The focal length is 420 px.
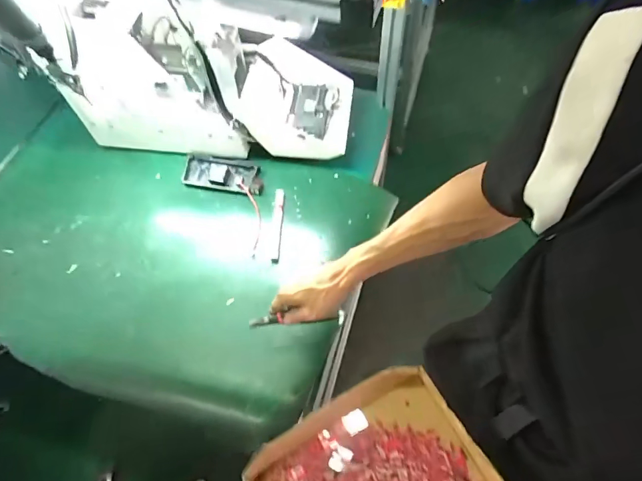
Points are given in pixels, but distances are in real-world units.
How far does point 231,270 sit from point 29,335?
33.7 cm

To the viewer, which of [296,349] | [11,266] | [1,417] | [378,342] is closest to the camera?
[296,349]

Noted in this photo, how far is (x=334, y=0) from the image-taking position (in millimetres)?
473

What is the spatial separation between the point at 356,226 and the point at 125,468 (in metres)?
1.069

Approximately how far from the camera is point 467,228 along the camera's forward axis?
1.652ft

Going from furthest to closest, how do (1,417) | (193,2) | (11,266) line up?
1. (1,417)
2. (11,266)
3. (193,2)

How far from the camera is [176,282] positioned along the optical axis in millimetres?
804

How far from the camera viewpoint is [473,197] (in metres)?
0.492

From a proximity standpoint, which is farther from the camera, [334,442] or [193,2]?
[193,2]

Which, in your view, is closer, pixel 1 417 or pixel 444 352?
pixel 444 352

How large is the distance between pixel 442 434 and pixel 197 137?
69.8 centimetres

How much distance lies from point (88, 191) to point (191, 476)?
0.934 m

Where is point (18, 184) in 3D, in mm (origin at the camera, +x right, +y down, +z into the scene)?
(-596, -111, 872)

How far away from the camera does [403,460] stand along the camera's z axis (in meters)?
0.450

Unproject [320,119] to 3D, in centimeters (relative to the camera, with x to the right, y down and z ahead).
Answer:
(0.0, -24.9, 86.0)

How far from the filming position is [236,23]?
554mm

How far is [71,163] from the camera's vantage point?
0.909 metres

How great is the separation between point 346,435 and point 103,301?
52.7cm

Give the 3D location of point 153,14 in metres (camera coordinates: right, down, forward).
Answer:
(-0.278, -0.377, 0.720)

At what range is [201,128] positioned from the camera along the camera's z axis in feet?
2.772

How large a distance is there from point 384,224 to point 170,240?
0.429m

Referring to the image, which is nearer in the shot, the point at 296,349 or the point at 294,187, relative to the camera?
the point at 296,349

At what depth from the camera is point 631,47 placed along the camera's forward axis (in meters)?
0.203
